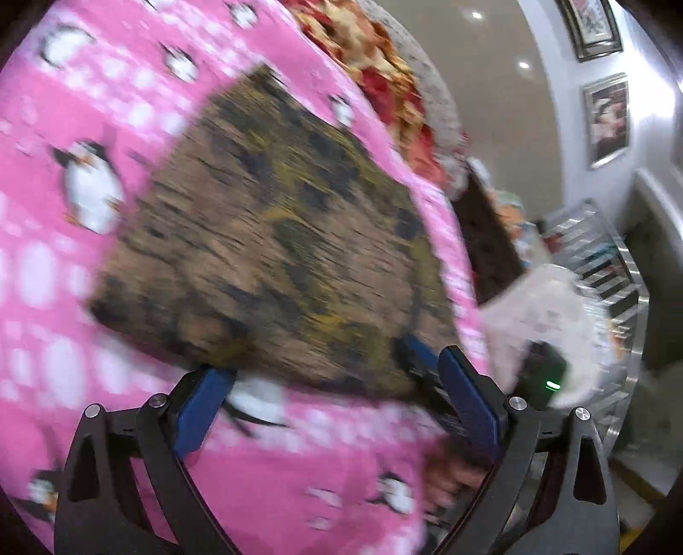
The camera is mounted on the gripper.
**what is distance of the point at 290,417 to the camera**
~0.119m

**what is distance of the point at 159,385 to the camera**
~0.076m

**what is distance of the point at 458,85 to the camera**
~0.988m

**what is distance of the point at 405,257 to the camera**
~0.317m

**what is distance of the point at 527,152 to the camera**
~1.296m

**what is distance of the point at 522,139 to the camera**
~1.219m

